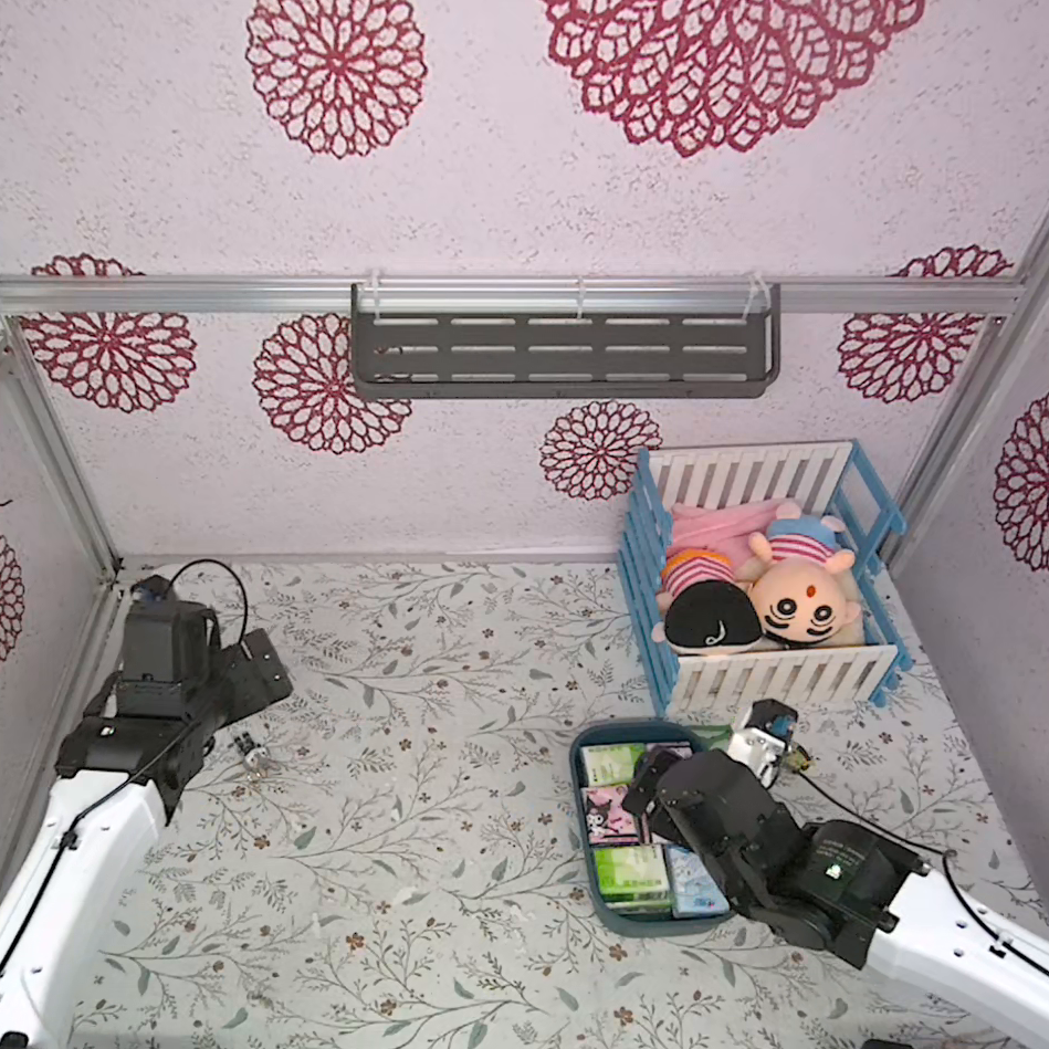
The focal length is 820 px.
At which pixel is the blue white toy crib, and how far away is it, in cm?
(668, 476), 109.8 cm
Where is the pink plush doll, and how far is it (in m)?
(705, 610), 1.030 m
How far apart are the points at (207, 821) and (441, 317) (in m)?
0.651
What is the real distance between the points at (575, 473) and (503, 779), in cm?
46.3
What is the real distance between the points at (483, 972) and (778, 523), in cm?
67.1
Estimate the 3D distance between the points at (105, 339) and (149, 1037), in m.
0.797
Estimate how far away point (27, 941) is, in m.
0.448
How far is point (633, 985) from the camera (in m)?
0.853
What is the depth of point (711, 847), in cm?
59.3
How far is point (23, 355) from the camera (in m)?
1.004
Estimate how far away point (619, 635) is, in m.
1.155
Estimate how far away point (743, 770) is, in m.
0.573
